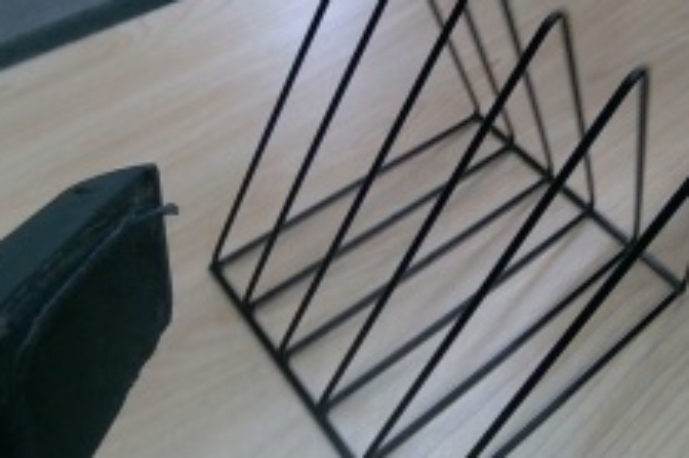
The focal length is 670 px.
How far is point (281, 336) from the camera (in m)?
0.32
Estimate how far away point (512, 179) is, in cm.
39.5
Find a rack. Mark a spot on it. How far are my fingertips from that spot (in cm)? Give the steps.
Where the fingertips would meet: at (445, 198), depth ~ 11.4 cm
Rack: at (444, 284), depth ~ 34.5 cm
Forward = object depth - fingertip depth = 34.5 - 11.4 = 23.1 cm
Right of the fingertips ~ 1.9 cm
Down from the fingertips ~ 6.0 cm
Total distance = sqrt(forward**2 + right**2 + down**2) = sqrt(23.1**2 + 1.9**2 + 6.0**2) = 23.9 cm
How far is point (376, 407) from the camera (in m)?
0.30
